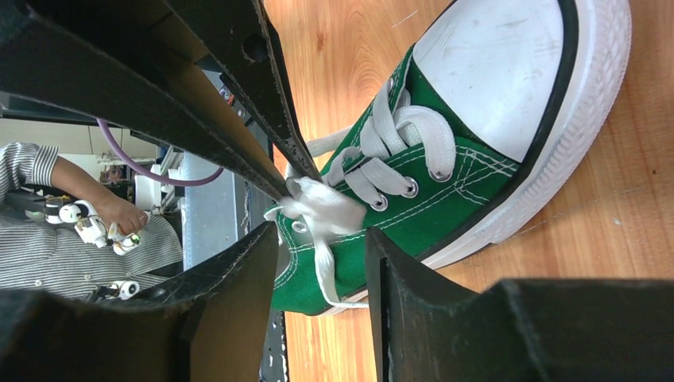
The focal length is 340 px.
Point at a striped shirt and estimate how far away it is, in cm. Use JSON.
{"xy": [57, 264], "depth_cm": 81.8}
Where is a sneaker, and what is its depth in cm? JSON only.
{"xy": [459, 151], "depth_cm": 13.0}
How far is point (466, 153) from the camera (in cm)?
12.8
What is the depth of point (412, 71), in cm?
14.7
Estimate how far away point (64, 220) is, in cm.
85.6
